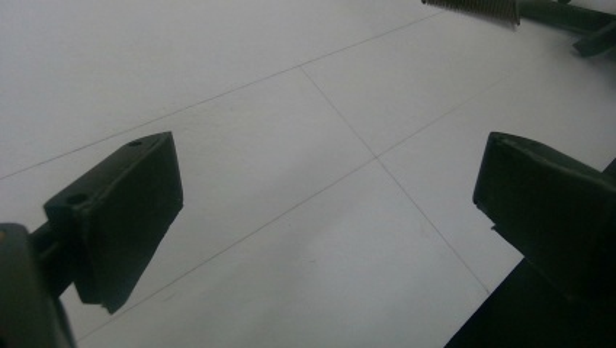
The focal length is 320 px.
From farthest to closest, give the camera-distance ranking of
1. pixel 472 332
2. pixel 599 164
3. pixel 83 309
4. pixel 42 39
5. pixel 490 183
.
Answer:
pixel 599 164 > pixel 42 39 > pixel 472 332 > pixel 83 309 > pixel 490 183

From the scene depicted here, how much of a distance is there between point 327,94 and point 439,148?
0.09 metres

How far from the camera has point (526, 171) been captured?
74 millimetres

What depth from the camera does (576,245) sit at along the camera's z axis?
0.211ft

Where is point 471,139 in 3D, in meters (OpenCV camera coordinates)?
(0.126, -0.027, 0.242)

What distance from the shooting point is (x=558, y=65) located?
0.31 m

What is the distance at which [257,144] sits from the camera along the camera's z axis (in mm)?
201

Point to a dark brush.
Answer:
(509, 7)

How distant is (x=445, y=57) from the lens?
282 mm

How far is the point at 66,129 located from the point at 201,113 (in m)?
0.07

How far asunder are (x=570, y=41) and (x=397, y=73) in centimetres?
23.5

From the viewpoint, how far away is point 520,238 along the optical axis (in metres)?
0.08

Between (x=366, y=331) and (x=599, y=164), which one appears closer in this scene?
(x=366, y=331)

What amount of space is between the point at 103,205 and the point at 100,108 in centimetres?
16.1

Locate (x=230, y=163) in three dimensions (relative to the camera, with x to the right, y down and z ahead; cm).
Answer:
(-4.7, -0.7, 19.1)

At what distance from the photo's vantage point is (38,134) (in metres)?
0.17

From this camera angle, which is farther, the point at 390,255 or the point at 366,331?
the point at 390,255

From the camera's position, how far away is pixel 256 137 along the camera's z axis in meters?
0.20
